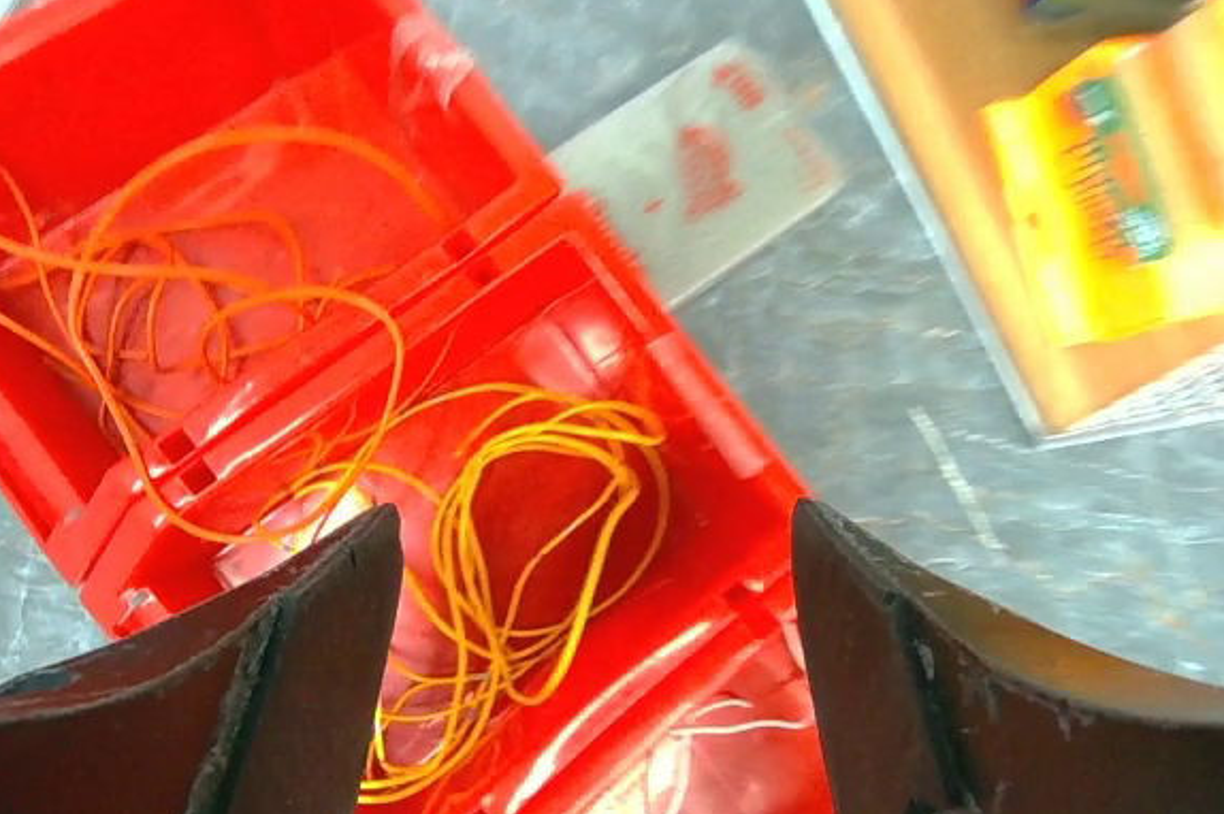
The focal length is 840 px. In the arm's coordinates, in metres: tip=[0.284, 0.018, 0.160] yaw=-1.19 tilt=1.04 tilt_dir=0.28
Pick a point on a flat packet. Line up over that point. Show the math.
Flat packet: pixel (700, 173)
Spot straight below the gripper: (527, 544)
Offset right in the image ≈ 0.057 m
Offset up in the image ≈ 0.129 m
Image right, in the arm's axes = (cos(yaw), sin(yaw)) = (cos(-1.19), sin(-1.19)) = (0.372, -0.928)
Image up, in the arm's axes = (-sin(yaw), cos(yaw)) = (0.928, 0.372)
Move = offset right * image right + offset up * image up = 0.057 * (0.372, -0.928) + 0.129 * (0.928, 0.372) = (0.141, -0.005) m
Goal = tip + move = (0.284, 0.018) + (0.141, -0.005) = (0.425, 0.013) m
Length of the move = sqrt(0.141^2 + (-0.005)^2) = 0.141 m
Lined up before the move (within 0.02 m)? 0.141 >= 0.02, so no
